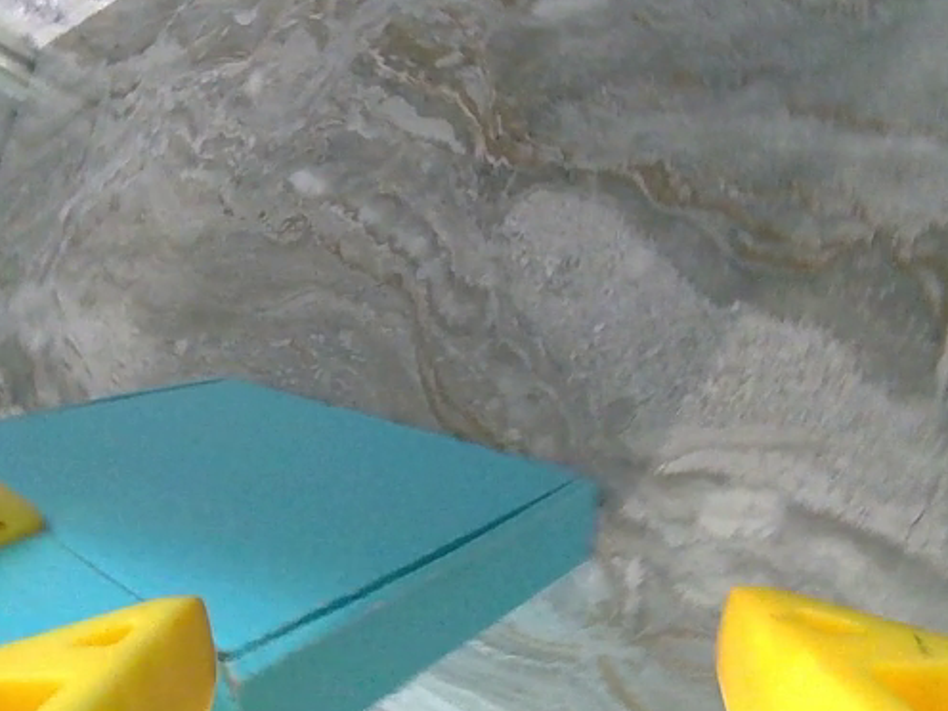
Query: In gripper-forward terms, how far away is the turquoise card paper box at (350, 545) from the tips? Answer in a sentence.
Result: That'd be 7.5 cm.
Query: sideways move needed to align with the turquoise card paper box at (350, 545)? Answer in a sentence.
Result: I'd say 2.7 cm left.
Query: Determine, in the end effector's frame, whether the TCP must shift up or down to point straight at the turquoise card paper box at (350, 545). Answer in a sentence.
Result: It's down in the gripper's frame.
